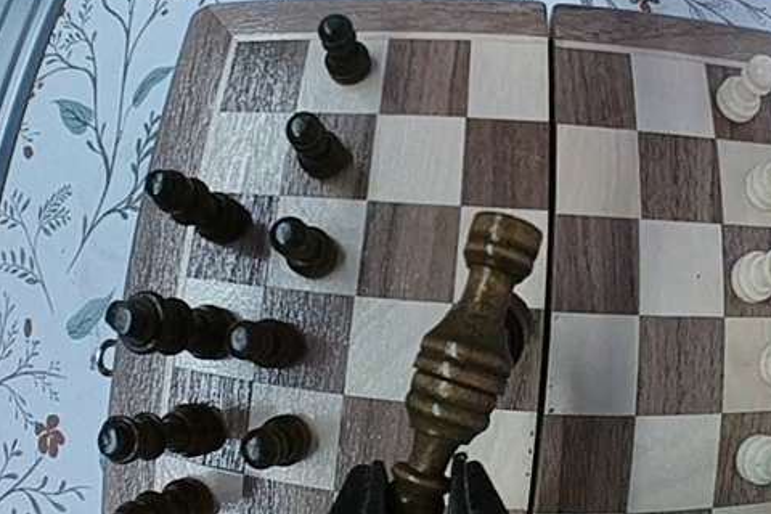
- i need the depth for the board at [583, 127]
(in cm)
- About 17 centimetres
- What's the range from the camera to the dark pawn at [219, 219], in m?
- About 0.16 metres
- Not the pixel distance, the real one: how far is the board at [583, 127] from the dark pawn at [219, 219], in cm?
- About 12 centimetres
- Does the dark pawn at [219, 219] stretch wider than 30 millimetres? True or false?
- False
